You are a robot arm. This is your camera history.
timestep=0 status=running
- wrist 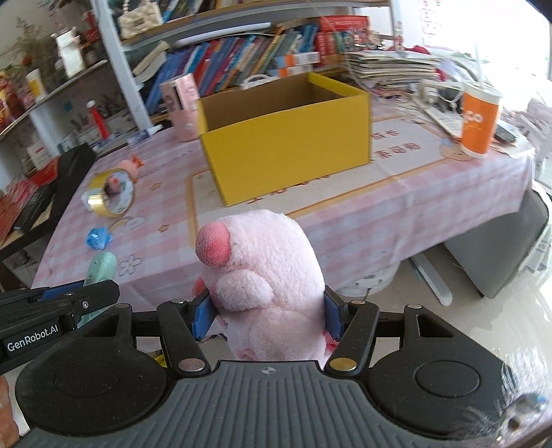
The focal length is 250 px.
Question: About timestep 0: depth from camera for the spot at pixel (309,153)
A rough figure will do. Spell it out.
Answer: Three hundred fifty-one millimetres

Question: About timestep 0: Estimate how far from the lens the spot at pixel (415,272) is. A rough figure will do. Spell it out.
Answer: One thousand thirty-four millimetres

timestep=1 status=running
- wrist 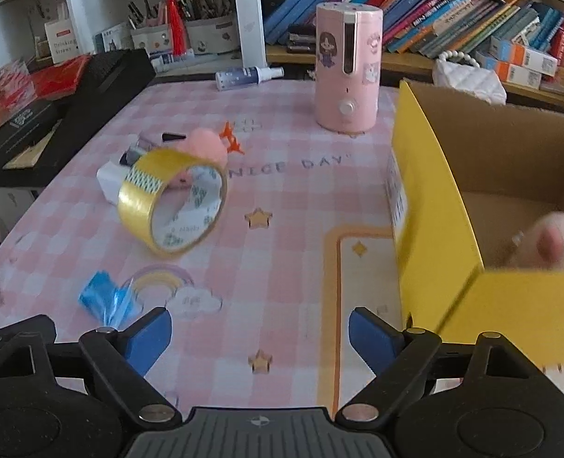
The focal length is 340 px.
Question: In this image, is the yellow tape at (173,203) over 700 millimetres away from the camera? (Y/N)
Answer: N

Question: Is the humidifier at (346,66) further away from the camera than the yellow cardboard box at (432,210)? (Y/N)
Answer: Y

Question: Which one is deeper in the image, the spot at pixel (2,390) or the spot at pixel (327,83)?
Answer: The spot at pixel (327,83)

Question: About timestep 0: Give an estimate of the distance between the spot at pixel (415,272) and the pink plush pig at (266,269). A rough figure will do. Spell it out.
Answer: One thousand one hundred sixty-six millimetres

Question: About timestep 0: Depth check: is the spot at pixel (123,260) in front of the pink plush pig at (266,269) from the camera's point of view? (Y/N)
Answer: N

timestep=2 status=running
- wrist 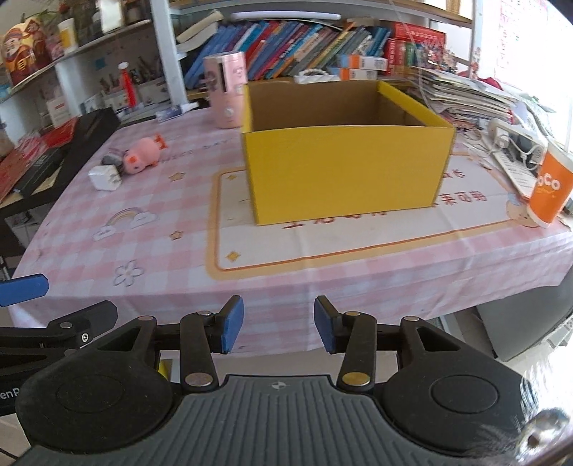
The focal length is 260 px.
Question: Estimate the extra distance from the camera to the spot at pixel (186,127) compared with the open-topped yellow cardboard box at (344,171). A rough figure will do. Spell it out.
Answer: Three hundred ten millimetres

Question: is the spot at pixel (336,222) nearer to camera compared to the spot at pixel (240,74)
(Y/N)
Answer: Y

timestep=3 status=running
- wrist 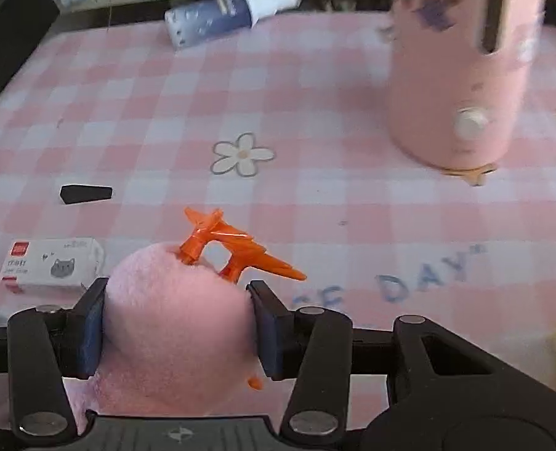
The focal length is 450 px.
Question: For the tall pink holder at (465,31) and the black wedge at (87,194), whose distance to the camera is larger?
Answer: The black wedge

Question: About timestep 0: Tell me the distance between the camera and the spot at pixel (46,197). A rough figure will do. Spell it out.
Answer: Five hundred forty-two millimetres

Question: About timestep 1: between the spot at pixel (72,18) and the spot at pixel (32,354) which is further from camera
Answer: The spot at pixel (72,18)

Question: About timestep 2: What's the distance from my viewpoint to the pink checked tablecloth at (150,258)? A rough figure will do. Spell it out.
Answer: Two hundred ninety-four millimetres

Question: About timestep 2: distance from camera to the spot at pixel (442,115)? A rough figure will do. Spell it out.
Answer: Five hundred forty-seven millimetres

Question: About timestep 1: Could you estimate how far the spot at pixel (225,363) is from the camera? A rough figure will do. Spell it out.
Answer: Two hundred twenty-six millimetres

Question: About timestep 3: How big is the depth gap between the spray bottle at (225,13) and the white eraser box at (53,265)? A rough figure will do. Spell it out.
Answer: One hundred twenty-eight millimetres

